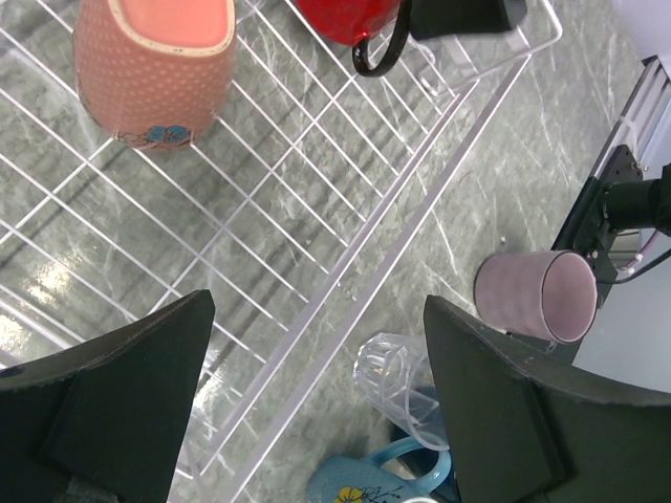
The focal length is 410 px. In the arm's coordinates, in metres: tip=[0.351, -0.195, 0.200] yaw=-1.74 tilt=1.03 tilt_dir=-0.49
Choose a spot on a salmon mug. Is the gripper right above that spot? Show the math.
Salmon mug: pixel (152, 58)
Spot straight below the gripper: (216, 290)
Offset right in the picture ≈ -0.057 m
Offset up in the picture ≈ 0.096 m
Picture right, in the arm's axes = (cos(yaw), sin(yaw)) = (cos(-1.74), sin(-1.74)) = (-0.168, -0.986)
Picture up, in the arm's axes = (-sin(yaw), cos(yaw)) = (0.986, -0.168)
Move = offset right × picture right + offset up × picture up = -0.057 × (-0.168, -0.986) + 0.096 × (0.986, -0.168) = (0.104, 0.040) m
Goal = tip + move = (0.351, -0.195) + (0.104, 0.040) = (0.455, -0.155) m
Length of the move = √(0.104² + 0.040²) = 0.111 m
Lined up (within 0.02 m)? 0.111 ≥ 0.02, so no
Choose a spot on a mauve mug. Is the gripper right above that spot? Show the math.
Mauve mug: pixel (539, 293)
Spot straight below the gripper: (216, 290)
Offset right in the picture ≈ 0.273 m
Offset up in the picture ≈ -0.001 m
Picture right, in the arm's axes = (cos(yaw), sin(yaw)) = (cos(-1.74), sin(-1.74)) = (-0.168, -0.986)
Picture up, in the arm's axes = (-sin(yaw), cos(yaw)) = (0.986, -0.168)
Move = offset right × picture right + offset up × picture up = 0.273 × (-0.168, -0.986) + (-0.001) × (0.986, -0.168) = (-0.047, -0.269) m
Goal = tip + move = (0.351, -0.195) + (-0.047, -0.269) = (0.304, -0.464) m
Length of the move = √((-0.047)² + (-0.269)²) = 0.273 m
Lined up (within 0.02 m)? 0.273 ≥ 0.02, so no
